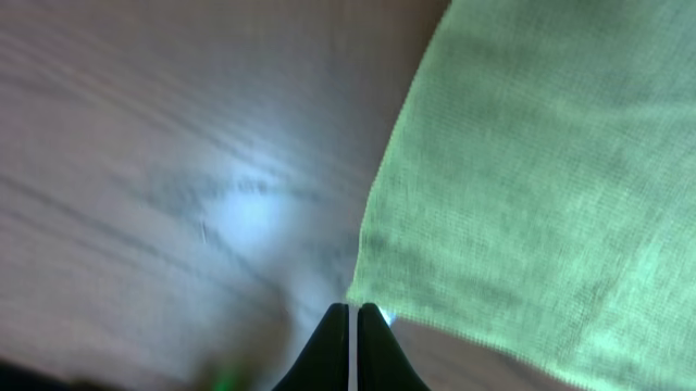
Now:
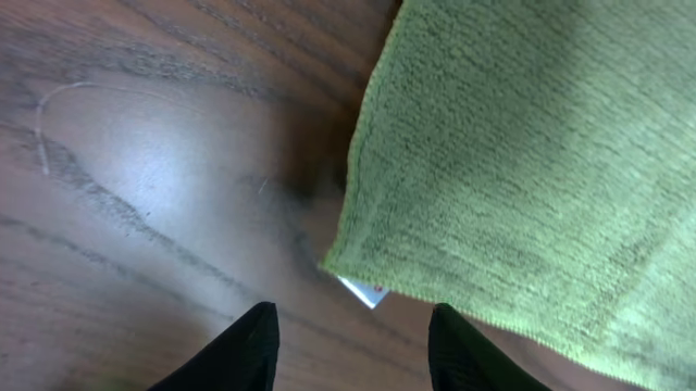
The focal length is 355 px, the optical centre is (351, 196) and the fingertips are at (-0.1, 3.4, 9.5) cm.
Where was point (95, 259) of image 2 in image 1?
[222, 288]
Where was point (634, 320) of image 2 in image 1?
[605, 346]
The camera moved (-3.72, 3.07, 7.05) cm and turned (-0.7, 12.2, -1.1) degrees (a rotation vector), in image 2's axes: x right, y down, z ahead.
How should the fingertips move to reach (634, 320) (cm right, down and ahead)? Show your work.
Match in image 1: (605, 346)
Lens distortion: small
Without the rotation = (605, 346) rotated by (0.7, -12.2, 1.1) degrees = (501, 328)
Disparity in x = 501 - 634 = -133 px
Pixels from centre = 501 - 351 = 150 px
Depth = (focal length * move right - pixels from centre * move ahead) / disparity = (355 * (-3.72) - 150 * 7.05) / (-133) = (-1320.6 - 1057.5) / (-133) = -2378.1 / (-133) = 17.9 cm
Right of the camera: about 14.5 cm
Down from the camera: about 6.4 cm
From the fingertips = (right, down, depth) - fingertips = (14.5, 6.4, 17.9) - (-0.1, 3.4, 9.5) = (14.6, 3.0, 8.4) cm
Between the fingers? no
